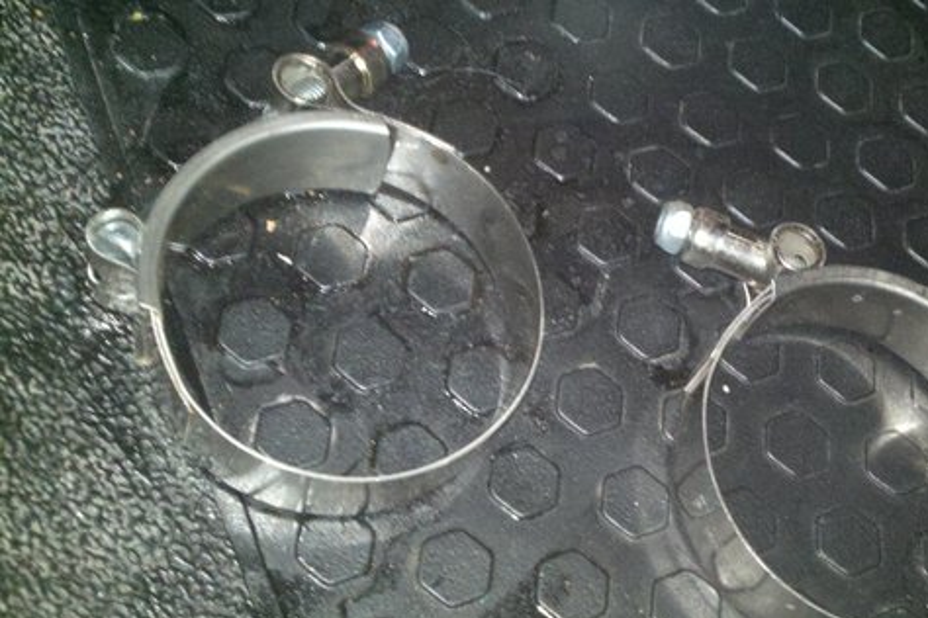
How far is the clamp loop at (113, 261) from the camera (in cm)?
24.9
